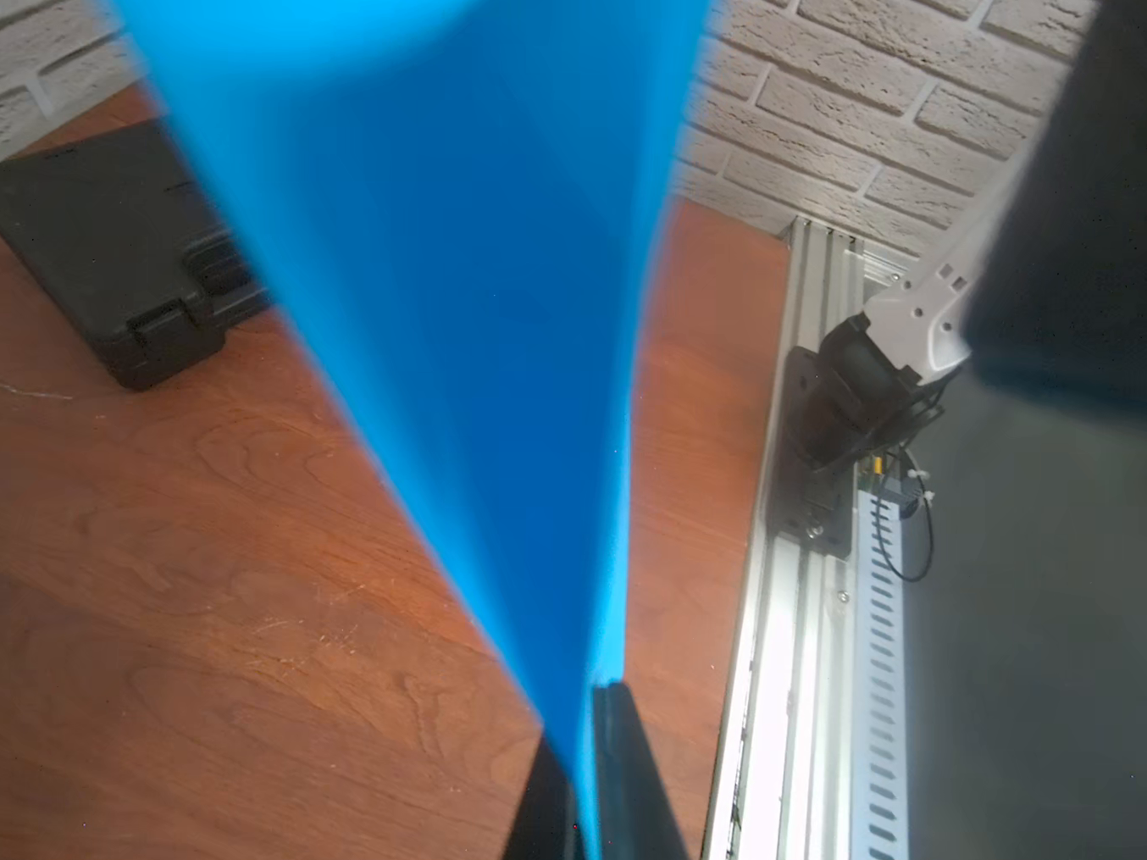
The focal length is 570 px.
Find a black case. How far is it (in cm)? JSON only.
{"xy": [101, 242], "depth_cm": 40.0}
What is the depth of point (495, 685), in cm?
36.2
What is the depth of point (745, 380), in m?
0.55
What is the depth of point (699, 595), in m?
0.43
